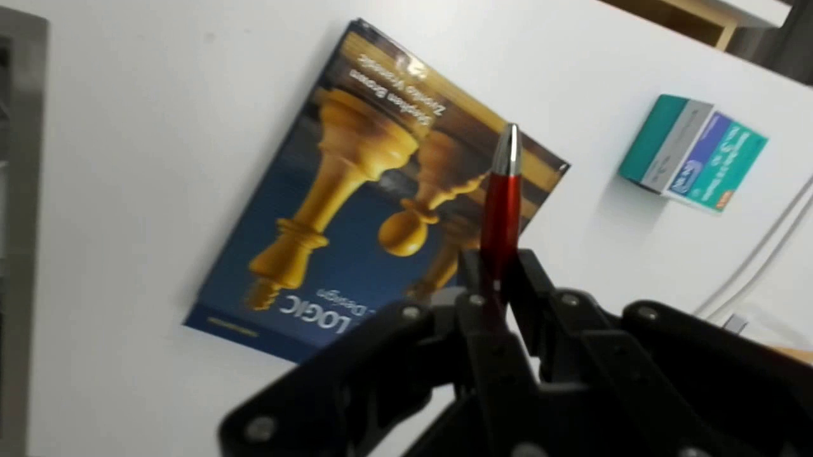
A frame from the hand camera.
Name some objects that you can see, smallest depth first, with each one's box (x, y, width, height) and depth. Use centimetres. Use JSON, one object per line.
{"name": "blue book", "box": [185, 20, 384, 342], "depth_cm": 32.4}
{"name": "teal box", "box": [619, 95, 148, 118], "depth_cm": 35.5}

